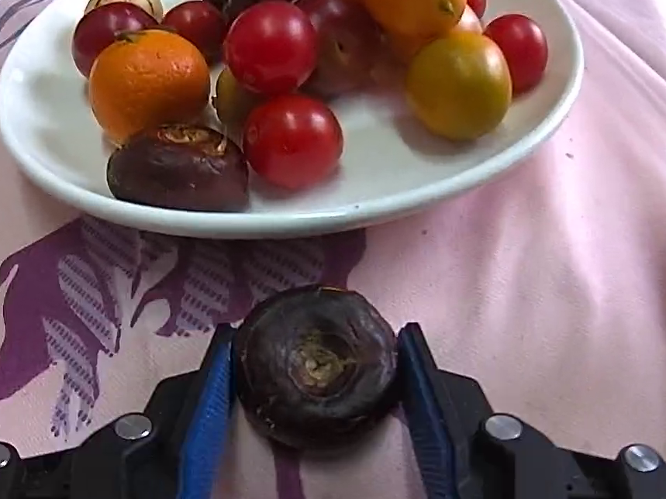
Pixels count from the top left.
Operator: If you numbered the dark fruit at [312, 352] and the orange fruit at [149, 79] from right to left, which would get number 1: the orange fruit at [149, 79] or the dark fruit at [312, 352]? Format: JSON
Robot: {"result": "the dark fruit"}
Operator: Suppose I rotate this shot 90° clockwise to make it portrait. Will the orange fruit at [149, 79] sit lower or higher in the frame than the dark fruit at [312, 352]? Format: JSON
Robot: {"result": "higher"}
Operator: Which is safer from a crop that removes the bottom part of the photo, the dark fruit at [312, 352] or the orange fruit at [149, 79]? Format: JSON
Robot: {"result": "the orange fruit"}
